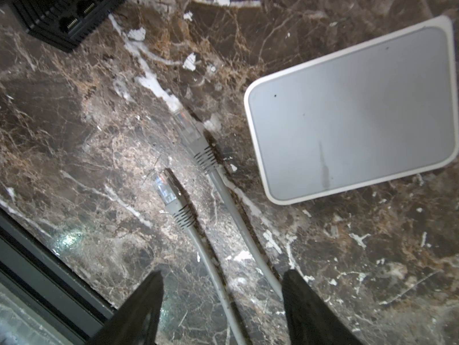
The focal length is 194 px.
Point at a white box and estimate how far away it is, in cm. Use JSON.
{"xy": [351, 119], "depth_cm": 10.6}
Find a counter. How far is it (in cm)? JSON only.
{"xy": [37, 143], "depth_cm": 15.0}
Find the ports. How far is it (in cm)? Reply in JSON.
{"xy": [73, 21], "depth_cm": 11.9}
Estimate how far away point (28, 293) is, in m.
0.18
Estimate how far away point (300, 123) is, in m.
0.11
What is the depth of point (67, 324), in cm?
18.0
